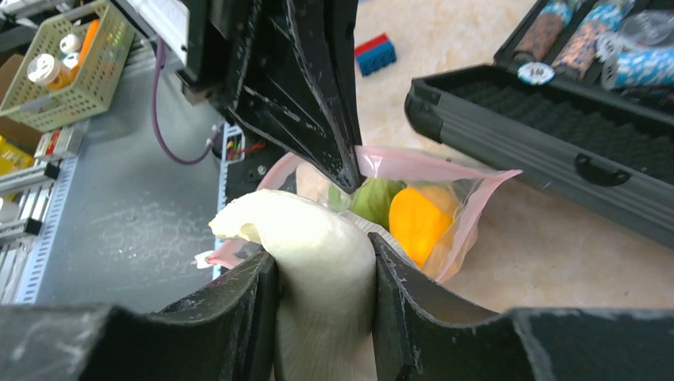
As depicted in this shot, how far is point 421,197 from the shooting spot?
1.130 ft

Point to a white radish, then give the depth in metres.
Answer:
(318, 254), 0.101 metres

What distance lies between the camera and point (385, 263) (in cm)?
10.8

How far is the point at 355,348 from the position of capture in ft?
0.353

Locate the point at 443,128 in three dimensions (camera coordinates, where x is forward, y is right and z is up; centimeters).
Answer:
(30.7, 9.5, 5.7)

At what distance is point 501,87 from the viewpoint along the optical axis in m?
0.438

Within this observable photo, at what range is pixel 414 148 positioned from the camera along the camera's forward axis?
1.624ft

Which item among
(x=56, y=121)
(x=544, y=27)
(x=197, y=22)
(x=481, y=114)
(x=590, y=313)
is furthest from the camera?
(x=56, y=121)

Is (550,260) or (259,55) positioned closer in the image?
(259,55)

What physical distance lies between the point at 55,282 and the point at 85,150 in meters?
0.279

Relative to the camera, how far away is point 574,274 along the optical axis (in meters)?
0.373

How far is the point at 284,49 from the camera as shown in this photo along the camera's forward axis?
15.9 cm

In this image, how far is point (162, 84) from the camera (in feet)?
2.394

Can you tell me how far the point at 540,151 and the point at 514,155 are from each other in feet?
0.061

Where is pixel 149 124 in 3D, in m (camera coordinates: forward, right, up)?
(0.683, -0.375, 0.138)

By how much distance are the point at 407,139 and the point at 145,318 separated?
0.492m

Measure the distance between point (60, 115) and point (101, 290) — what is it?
1.381 ft

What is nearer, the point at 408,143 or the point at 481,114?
the point at 481,114
